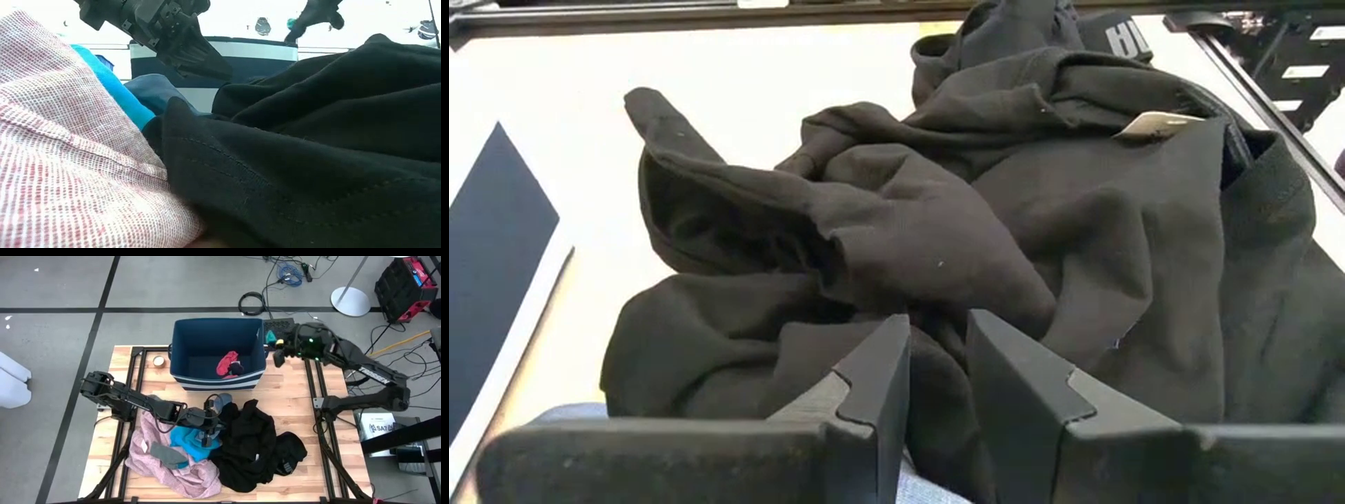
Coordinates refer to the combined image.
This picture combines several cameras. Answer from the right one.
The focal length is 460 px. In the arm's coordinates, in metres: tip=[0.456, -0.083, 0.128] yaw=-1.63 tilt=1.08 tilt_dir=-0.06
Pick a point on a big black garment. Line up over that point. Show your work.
Big black garment: at (926, 239)
Where the gripper would land: (936, 391)
Gap right in the image ≈ -0.003 m
Gap up in the image ≈ 0.036 m
Image right, in the arm's axes = (cos(yaw), sin(yaw)) = (cos(-1.63), sin(-1.63)) = (-0.059, -0.998)
Image up, in the arm's axes = (-sin(yaw), cos(yaw)) = (0.998, -0.059)
Move = gap right · image right + gap up · image up = -0.003 · (-0.059, -0.998) + 0.036 · (0.998, -0.059) = (0.036, 0.001) m
Goal = tip + move = (0.456, -0.083) + (0.036, 0.001) = (0.492, -0.082) m
Distance to move = √(0.036² + 0.001²) = 0.036 m
Lined up before moving (within 0.02 m)? 0.036 ≥ 0.02, so no
